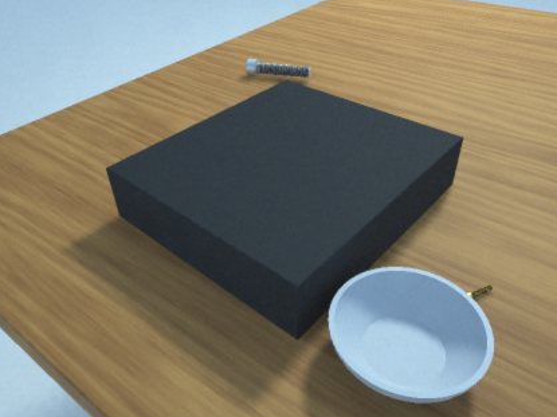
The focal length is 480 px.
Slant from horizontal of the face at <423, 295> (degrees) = 51°
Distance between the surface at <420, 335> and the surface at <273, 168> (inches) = 7 inches
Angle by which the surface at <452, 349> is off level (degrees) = 38°
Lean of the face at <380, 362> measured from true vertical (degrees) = 90°
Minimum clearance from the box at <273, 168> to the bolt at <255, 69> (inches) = 5 inches
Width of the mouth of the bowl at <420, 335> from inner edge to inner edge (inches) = 4 inches
